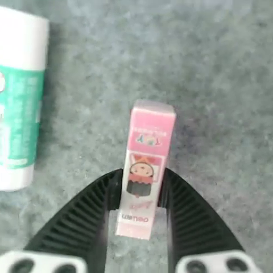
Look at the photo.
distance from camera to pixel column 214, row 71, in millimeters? Approximately 123 mm
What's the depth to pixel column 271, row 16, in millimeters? Approximately 113 mm
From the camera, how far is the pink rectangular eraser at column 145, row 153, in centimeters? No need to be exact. Approximately 11 cm
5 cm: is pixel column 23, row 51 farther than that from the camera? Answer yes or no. Yes
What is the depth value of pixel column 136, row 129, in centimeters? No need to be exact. Approximately 10 cm
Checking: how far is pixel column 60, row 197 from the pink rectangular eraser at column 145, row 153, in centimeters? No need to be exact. Approximately 7 cm
